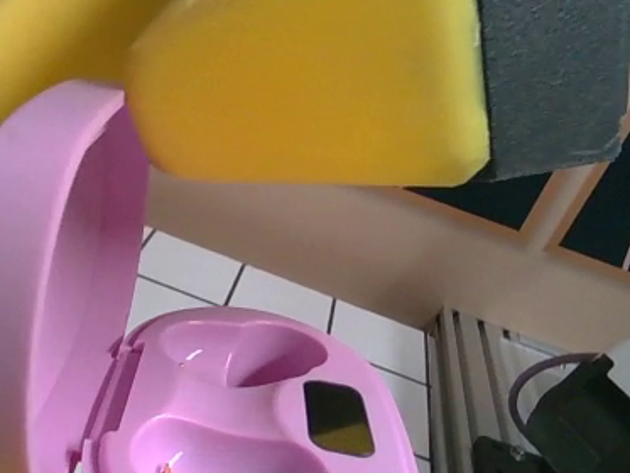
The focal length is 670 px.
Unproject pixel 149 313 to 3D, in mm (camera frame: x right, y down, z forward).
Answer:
(-143, 66, 564)

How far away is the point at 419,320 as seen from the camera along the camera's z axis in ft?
2.560

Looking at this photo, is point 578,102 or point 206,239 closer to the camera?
point 578,102

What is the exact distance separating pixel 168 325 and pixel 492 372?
2.063 feet

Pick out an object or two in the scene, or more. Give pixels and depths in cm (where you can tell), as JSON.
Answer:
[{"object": "lid", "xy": [38, 293], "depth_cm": 5.9}, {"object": "small dark window", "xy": [335, 419]}]

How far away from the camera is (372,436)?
0.274ft

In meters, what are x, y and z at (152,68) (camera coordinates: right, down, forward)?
(-0.018, -0.018, 0.072)

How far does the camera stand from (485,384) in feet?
2.156

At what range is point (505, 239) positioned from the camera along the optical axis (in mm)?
731

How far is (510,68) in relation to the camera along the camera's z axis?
79 millimetres

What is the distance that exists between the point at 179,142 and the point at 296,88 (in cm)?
1.4

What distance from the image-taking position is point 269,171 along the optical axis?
7.8cm

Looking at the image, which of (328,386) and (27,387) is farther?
(328,386)

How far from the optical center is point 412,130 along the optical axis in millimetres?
77

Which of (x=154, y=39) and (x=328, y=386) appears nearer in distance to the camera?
(x=154, y=39)

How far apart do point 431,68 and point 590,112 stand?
32mm

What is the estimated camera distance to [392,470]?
77mm

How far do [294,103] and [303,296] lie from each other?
60.9 centimetres
